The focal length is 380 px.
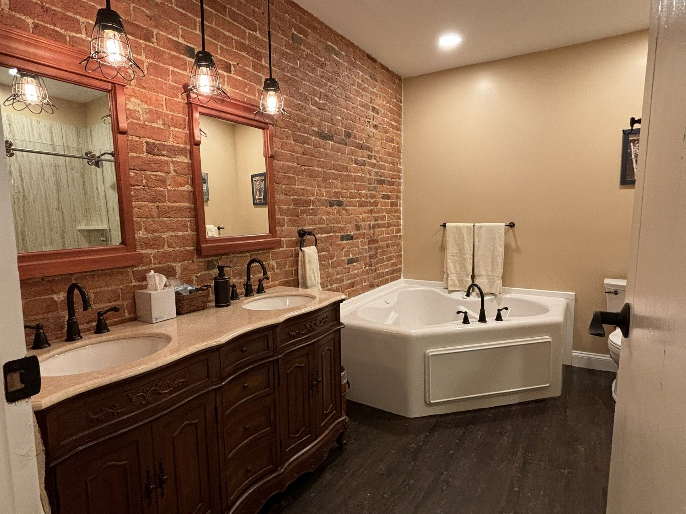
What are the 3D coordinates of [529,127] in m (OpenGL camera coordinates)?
(1.68, 1.17, -3.38)

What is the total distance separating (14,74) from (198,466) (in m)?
1.52

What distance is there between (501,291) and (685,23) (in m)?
3.38

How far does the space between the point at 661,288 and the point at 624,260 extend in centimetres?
321

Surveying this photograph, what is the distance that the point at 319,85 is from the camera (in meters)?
2.77

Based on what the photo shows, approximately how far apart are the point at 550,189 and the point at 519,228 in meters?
0.42

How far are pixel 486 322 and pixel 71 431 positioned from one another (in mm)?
2454

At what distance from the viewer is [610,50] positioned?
3.03 meters

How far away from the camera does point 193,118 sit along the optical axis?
6.18 feet

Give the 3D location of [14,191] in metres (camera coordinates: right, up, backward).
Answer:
(-1.14, 0.23, -1.30)

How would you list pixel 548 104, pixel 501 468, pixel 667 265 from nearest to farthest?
pixel 667 265 < pixel 501 468 < pixel 548 104

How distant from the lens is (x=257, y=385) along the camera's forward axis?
162 cm

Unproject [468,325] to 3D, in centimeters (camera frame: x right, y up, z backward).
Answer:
(88, -48, -263)

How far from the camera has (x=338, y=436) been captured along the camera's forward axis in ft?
7.22

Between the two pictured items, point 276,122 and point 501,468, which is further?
point 276,122

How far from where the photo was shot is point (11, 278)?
23.5 inches

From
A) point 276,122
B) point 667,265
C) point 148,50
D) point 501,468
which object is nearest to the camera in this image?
point 667,265

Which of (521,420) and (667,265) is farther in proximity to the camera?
(521,420)

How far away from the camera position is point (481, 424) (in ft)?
8.10

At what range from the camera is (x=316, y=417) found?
6.48ft

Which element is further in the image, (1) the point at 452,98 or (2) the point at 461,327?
(1) the point at 452,98

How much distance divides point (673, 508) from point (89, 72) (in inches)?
78.1

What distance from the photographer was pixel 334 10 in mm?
2598
